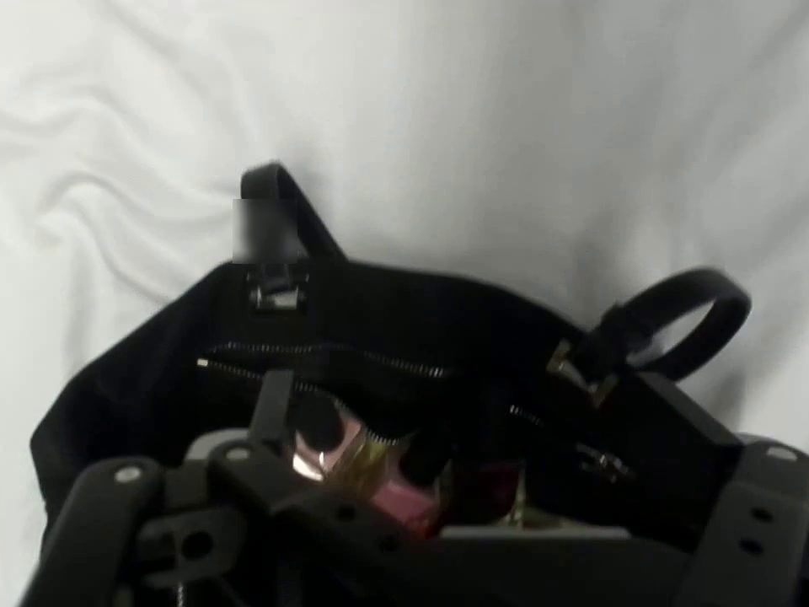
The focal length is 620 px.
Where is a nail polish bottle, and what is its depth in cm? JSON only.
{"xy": [408, 496], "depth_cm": 27.8}
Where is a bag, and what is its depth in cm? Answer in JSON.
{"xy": [431, 348], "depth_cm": 26.2}
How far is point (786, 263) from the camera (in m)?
0.289
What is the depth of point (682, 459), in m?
0.134
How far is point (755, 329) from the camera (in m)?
0.296
